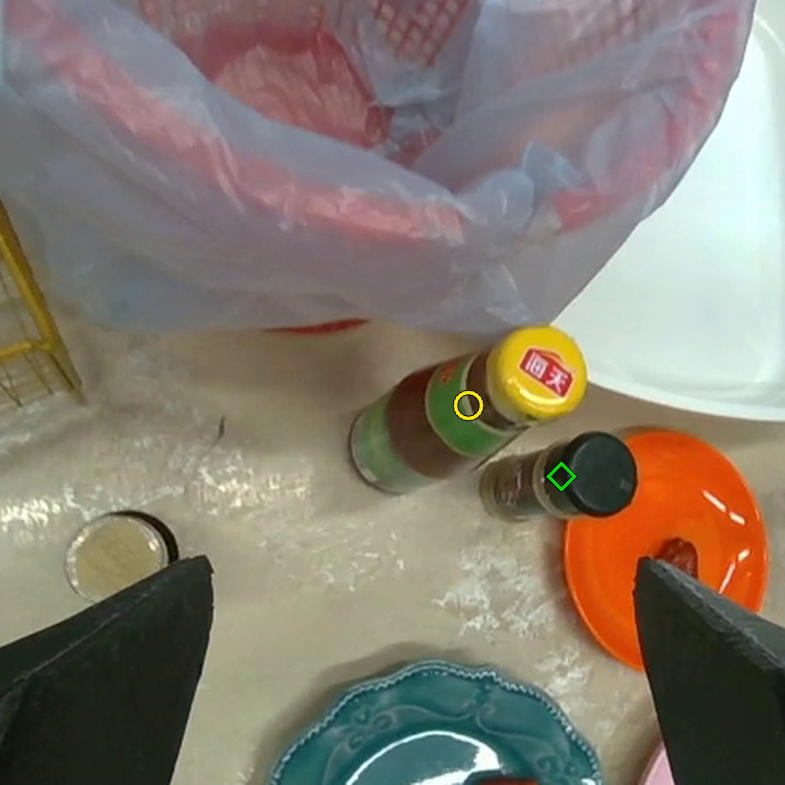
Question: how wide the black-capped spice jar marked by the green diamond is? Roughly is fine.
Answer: About 4 cm.

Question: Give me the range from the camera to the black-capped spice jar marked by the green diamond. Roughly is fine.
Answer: About 34 cm.

